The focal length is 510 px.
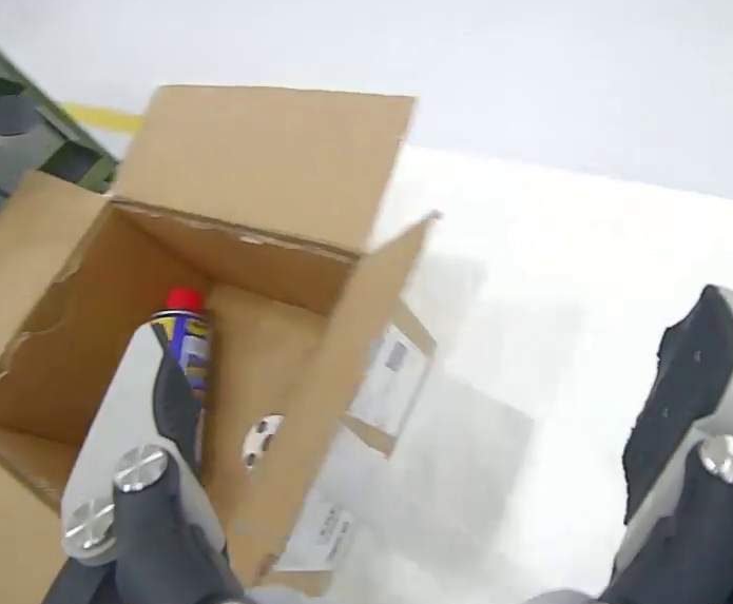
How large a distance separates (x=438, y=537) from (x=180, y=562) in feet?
1.201

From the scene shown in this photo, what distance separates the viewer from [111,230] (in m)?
0.496

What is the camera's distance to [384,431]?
0.425 meters

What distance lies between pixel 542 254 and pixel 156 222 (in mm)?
359

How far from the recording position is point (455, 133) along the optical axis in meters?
1.521

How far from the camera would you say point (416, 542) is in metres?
0.401

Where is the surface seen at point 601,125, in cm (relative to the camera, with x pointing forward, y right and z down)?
(131.2, 63.2, -48.5)

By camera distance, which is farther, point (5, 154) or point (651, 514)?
point (5, 154)

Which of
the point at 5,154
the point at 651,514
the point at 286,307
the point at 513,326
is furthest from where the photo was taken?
the point at 5,154

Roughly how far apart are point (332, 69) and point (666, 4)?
117.6 centimetres

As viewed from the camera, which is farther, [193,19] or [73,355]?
[193,19]

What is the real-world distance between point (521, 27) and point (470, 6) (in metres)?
0.262

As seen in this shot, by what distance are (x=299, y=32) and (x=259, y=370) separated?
2015mm

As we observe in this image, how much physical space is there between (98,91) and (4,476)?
2.630 meters

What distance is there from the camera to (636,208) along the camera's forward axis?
44.5cm

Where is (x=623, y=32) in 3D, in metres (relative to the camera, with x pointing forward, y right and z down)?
(1.435, 0.774, -0.833)

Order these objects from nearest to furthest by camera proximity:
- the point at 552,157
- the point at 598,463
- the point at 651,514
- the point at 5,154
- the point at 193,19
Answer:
the point at 651,514, the point at 598,463, the point at 552,157, the point at 5,154, the point at 193,19

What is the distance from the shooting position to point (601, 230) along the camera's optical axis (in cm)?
45.0

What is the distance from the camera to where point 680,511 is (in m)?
0.066

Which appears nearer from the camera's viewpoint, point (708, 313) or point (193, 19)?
point (708, 313)

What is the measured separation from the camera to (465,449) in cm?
41.7

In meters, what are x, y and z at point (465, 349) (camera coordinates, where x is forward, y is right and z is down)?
(0.457, 0.085, 0.045)

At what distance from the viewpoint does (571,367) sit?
40.7 cm
